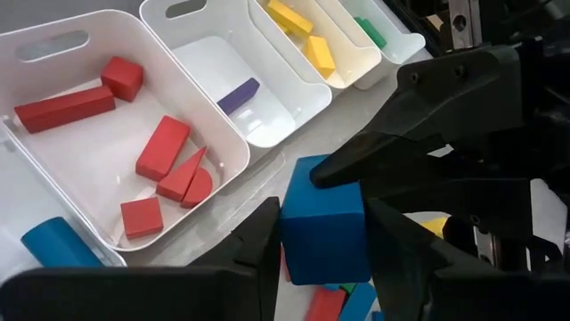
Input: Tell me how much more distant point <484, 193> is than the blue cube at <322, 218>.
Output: Around 2.5 cm deeper.
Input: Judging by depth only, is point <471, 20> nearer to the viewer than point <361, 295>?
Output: Yes
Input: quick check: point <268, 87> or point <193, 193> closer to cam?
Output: Closer: point <193, 193>
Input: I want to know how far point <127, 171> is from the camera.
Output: 29.1 cm from the camera.
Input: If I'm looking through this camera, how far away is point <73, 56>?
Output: Its depth is about 26.8 cm.
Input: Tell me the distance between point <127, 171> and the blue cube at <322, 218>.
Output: My estimate is 26.3 cm.
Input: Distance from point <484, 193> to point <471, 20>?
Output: Somewhere around 7.3 cm.
